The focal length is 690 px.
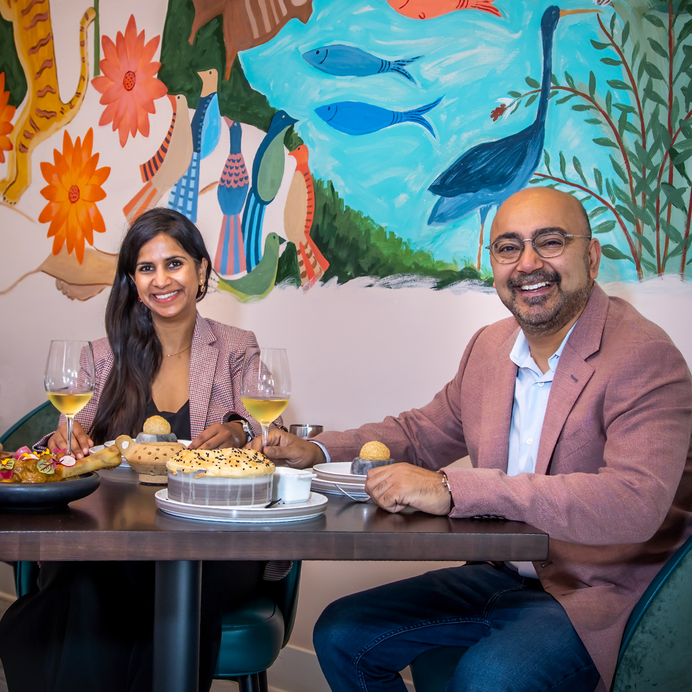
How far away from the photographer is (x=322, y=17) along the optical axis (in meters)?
2.90

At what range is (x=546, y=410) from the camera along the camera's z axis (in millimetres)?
1614

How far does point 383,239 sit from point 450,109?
553 mm

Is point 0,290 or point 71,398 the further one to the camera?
point 0,290

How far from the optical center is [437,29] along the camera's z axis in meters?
2.67

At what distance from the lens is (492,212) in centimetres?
256

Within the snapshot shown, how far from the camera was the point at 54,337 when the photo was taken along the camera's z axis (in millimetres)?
3777

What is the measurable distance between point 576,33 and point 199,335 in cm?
167

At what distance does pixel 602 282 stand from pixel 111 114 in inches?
103

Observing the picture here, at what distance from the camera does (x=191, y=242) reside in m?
2.55

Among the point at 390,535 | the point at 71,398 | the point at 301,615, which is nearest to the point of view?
the point at 390,535

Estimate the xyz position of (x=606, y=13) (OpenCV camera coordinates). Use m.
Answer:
(0.88, -1.13, 2.35)

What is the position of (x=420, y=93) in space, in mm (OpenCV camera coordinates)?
(291, -980, 2699)

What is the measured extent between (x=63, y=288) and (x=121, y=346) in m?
1.49

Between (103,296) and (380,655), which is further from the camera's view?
(103,296)

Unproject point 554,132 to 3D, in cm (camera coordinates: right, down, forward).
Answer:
(73, -75, 243)

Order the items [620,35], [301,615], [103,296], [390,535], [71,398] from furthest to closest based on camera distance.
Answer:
[103,296], [301,615], [620,35], [71,398], [390,535]

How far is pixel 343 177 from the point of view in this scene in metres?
2.85

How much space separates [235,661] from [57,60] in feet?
11.3

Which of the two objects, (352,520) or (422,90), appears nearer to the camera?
(352,520)

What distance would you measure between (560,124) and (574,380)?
3.99 ft

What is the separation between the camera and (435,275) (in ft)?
8.78

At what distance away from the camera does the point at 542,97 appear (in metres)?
2.46
